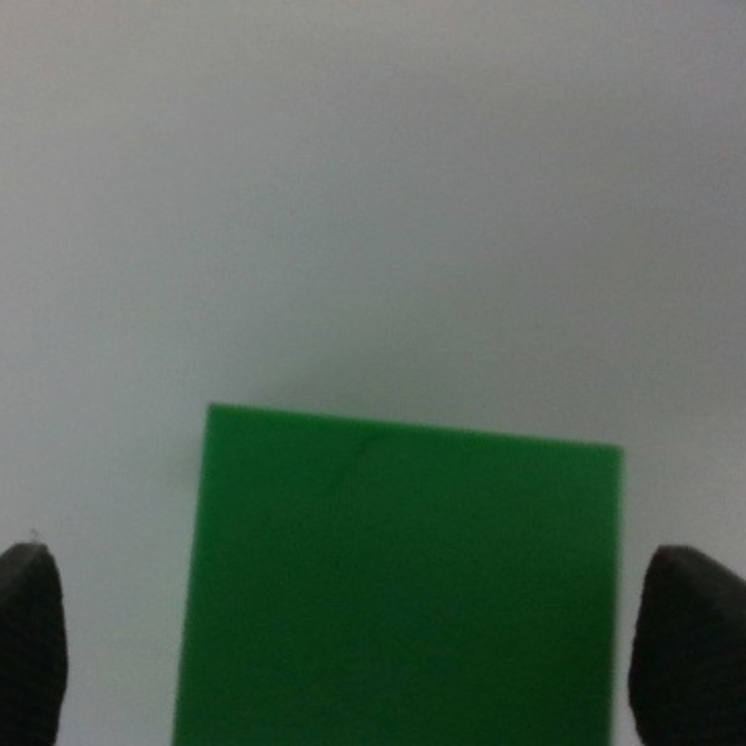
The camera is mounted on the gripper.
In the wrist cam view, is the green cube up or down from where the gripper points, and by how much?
2 mm up.

